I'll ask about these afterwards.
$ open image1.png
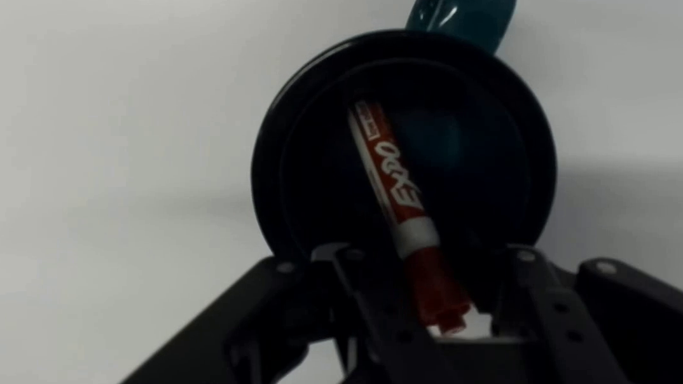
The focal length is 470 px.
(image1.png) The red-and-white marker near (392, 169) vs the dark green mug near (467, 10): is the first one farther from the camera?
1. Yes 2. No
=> 1.
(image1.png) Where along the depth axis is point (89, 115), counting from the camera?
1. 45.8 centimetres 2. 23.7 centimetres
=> 2.
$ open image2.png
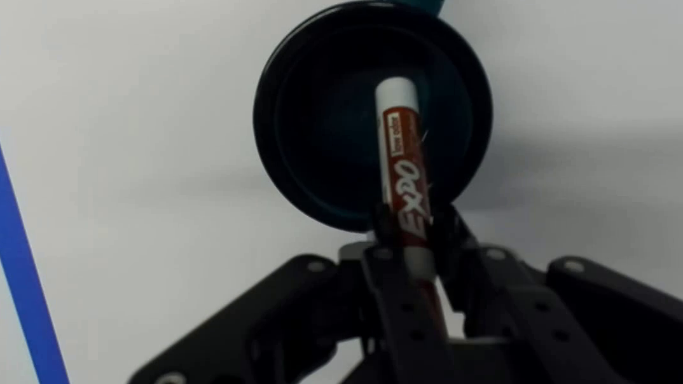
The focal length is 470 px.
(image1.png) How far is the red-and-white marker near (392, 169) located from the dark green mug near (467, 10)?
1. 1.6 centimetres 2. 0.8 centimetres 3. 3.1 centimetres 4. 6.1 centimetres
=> 4.
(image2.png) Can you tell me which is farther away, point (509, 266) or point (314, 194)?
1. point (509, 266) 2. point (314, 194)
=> 2.
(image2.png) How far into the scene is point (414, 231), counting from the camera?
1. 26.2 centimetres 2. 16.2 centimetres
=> 2.
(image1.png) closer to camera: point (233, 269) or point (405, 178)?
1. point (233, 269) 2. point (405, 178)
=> 2.
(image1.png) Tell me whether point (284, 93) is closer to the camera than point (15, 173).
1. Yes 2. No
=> 1.
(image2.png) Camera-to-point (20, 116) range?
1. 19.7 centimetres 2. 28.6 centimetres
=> 2.
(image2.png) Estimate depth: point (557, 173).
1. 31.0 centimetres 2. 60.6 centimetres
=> 1.
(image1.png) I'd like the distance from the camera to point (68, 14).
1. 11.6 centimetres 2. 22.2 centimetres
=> 2.
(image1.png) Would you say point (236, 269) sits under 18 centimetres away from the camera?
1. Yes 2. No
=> 2.
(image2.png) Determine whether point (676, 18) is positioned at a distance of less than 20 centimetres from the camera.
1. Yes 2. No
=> 2.
